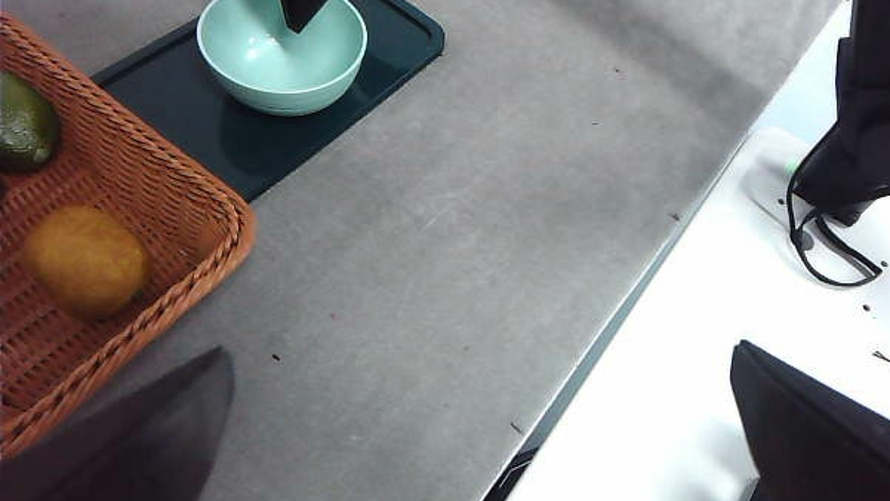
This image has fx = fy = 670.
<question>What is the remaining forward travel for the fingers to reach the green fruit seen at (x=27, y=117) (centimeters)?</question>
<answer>31.4 centimeters</answer>
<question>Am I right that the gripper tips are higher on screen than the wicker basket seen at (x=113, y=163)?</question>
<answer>no</answer>
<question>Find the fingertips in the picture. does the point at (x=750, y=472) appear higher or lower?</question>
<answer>lower</answer>
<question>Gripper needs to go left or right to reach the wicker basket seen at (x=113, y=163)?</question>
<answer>left</answer>
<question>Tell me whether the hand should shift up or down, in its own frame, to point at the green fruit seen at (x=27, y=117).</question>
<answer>down</answer>
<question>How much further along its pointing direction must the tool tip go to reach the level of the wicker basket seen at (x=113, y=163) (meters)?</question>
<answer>0.324 meters</answer>
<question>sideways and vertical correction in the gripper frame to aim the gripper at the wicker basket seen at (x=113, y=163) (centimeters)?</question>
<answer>left 24.8 centimeters, down 6.3 centimeters</answer>
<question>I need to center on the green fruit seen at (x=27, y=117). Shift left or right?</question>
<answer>left</answer>
